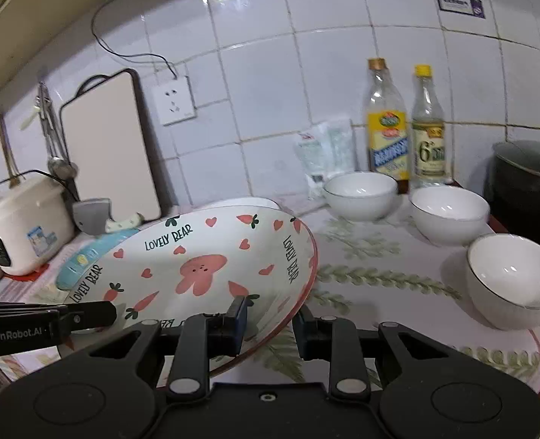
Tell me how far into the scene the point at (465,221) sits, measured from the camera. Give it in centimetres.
27.6
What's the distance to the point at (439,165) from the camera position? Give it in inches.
18.1
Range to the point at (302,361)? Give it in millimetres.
228
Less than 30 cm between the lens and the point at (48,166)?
no
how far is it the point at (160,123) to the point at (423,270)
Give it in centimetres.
57.1
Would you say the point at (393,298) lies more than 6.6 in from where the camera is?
yes
